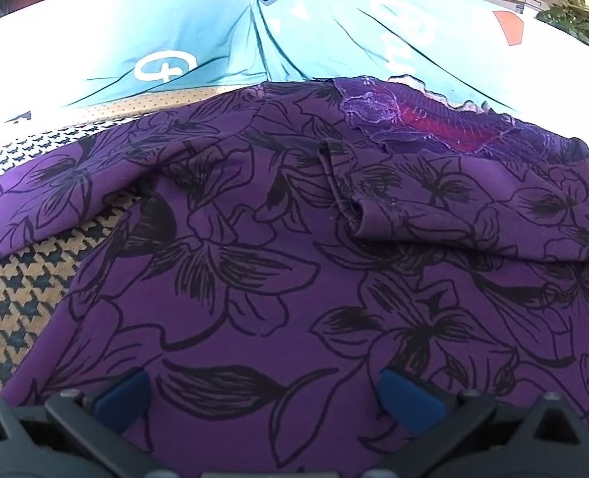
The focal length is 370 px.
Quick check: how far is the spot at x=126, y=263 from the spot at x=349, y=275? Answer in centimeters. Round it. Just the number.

12

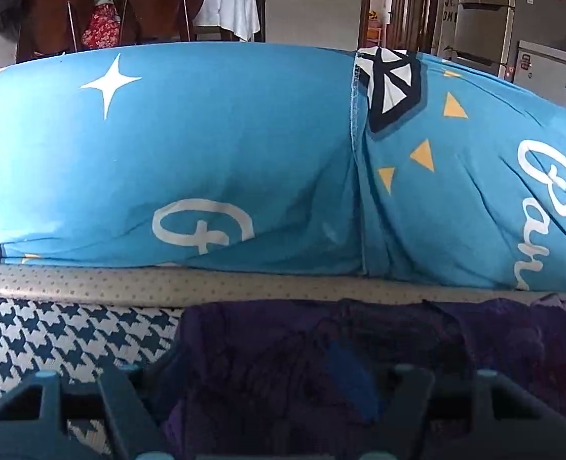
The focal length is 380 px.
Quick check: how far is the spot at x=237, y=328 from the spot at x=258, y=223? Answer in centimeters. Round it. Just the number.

9

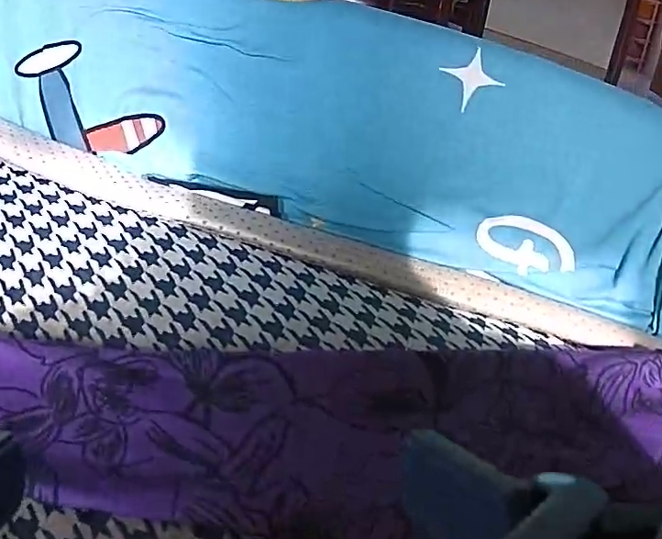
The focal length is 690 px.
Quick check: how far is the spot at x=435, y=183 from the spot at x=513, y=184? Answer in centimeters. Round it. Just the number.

6

